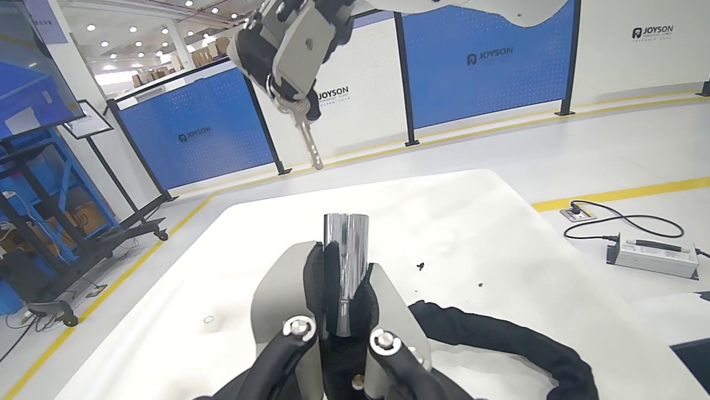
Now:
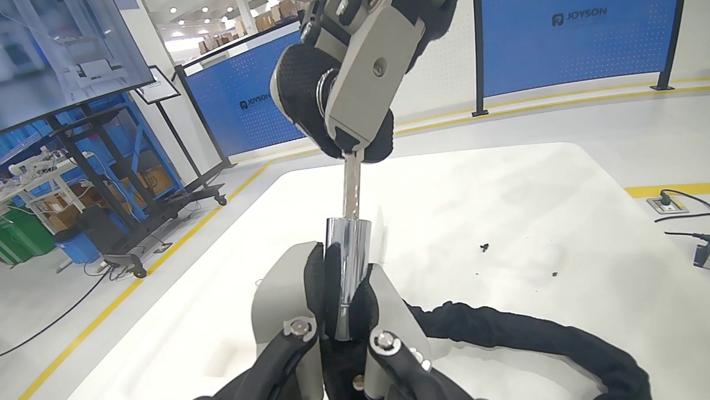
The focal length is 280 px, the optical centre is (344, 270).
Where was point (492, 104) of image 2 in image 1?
[422, 134]
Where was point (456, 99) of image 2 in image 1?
[390, 131]
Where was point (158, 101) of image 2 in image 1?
[88, 135]
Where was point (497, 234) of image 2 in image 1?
[430, 252]
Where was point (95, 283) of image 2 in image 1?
[19, 336]
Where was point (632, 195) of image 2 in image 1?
[544, 210]
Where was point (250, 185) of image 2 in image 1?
[194, 218]
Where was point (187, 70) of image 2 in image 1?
[120, 104]
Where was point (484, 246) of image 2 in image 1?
[420, 265]
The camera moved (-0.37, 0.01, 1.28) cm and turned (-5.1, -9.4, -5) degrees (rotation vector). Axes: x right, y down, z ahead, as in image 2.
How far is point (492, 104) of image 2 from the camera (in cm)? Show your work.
In image 1: (422, 134)
Lens distortion: small
Without the rotation = (422, 134) rotated by (5.1, 9.4, 5) degrees = (494, 101)
Parallax in y = 101 - 104 = -3 px, too small to triangulate
Depth by eye ≈ 239.6 cm
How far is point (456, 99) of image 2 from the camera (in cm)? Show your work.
In image 1: (390, 131)
Lens distortion: small
Without the rotation = (390, 131) rotated by (5.1, 9.4, 5) degrees = (457, 98)
Parallax in x = 457 - 456 = 1 px, too small to triangulate
Depth by eye ≈ 246.8 cm
